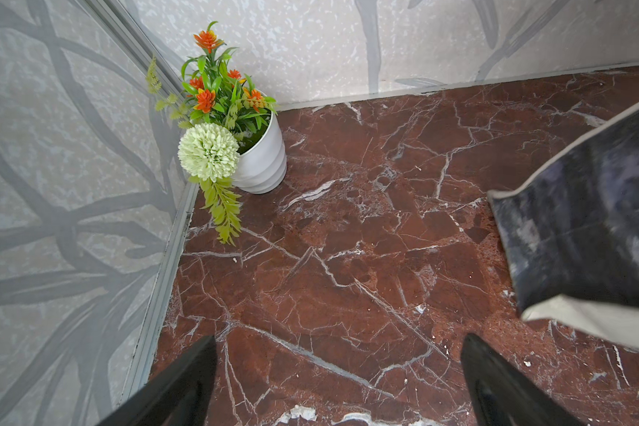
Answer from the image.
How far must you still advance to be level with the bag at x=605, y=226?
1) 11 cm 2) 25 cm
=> 1) 11 cm
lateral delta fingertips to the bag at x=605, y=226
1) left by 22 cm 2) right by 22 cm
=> 2) right by 22 cm
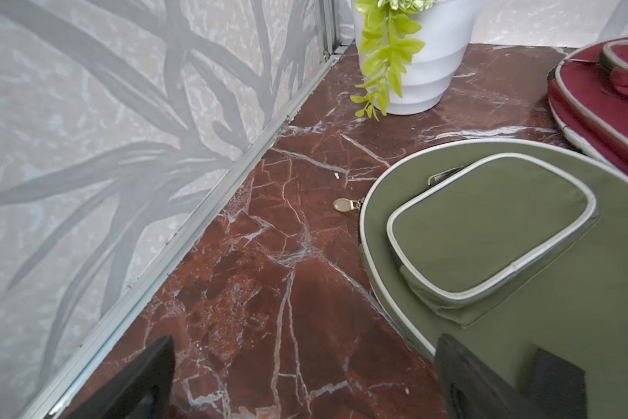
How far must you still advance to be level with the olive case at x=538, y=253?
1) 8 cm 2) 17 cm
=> 1) 8 cm
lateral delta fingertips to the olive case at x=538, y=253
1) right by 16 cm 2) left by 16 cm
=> 1) right by 16 cm
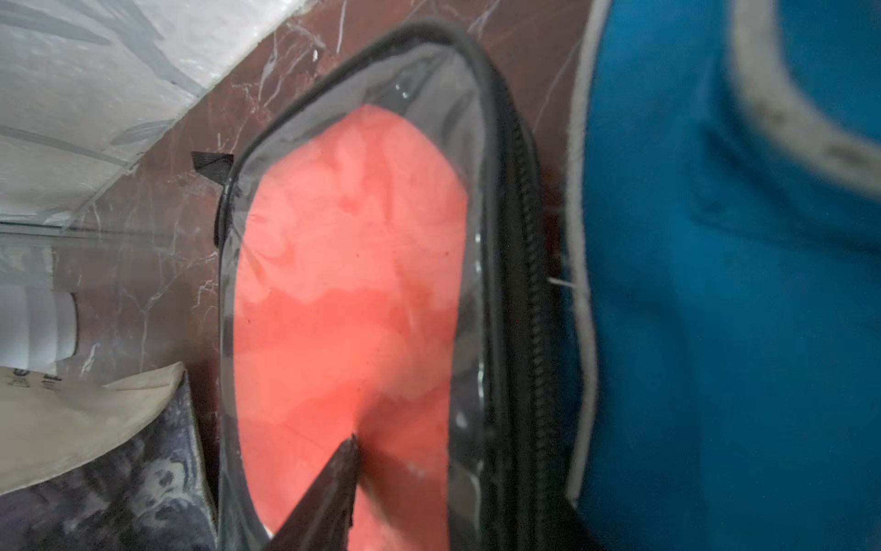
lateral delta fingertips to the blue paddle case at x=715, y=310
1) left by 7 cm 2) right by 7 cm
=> 2) right by 7 cm
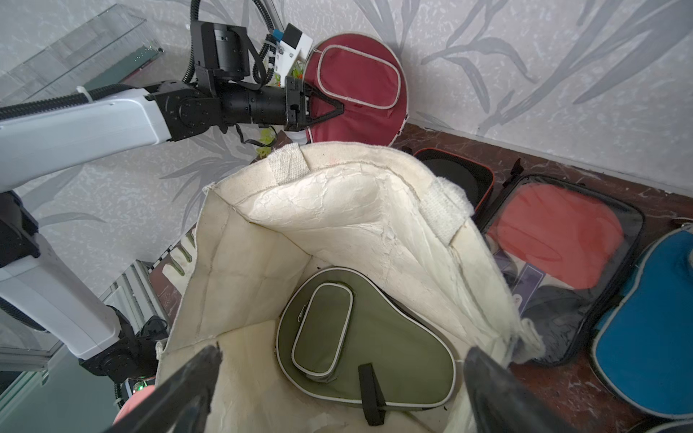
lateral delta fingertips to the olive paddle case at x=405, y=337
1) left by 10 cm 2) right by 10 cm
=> 2) right by 10 cm
